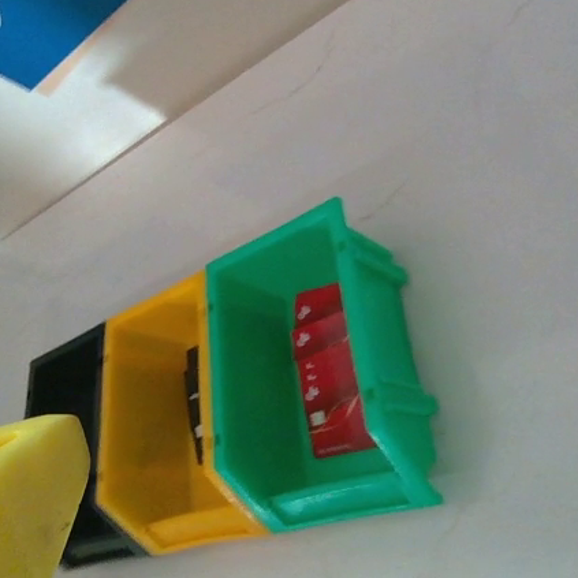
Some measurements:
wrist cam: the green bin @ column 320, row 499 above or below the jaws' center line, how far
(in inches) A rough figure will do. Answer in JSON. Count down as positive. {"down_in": 8}
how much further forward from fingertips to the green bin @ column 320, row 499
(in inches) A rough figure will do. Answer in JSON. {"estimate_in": 6}
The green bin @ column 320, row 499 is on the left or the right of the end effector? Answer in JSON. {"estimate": "left"}
